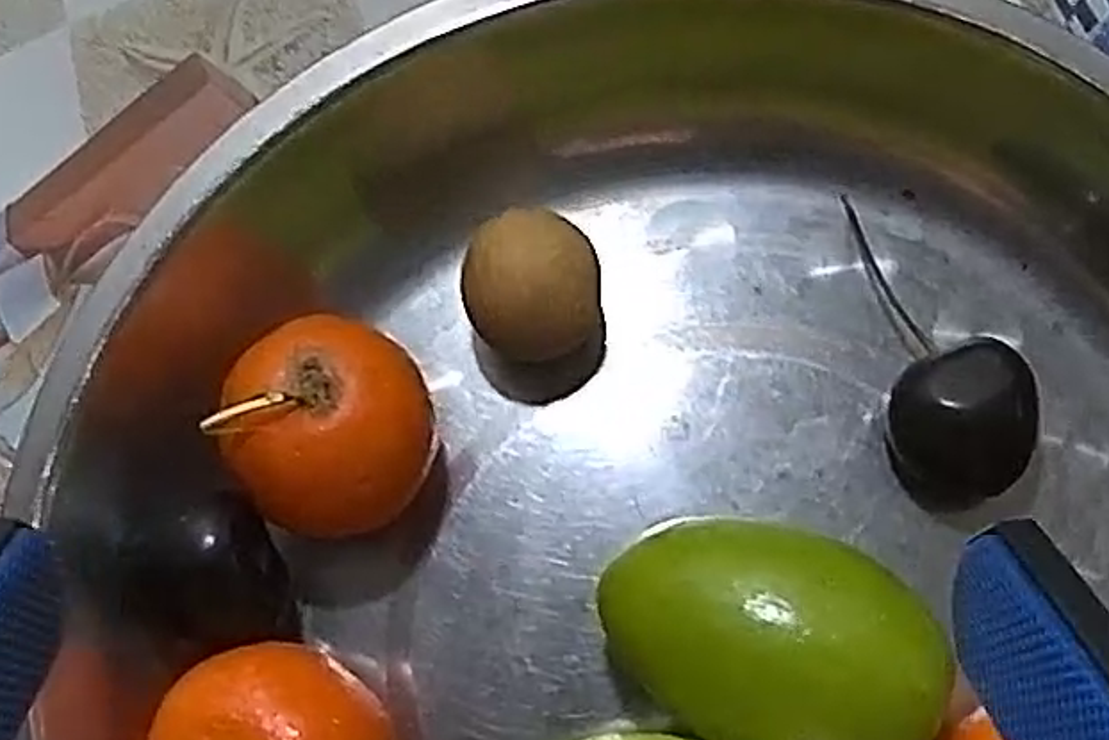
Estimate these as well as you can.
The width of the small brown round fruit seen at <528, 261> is 2 centimeters.
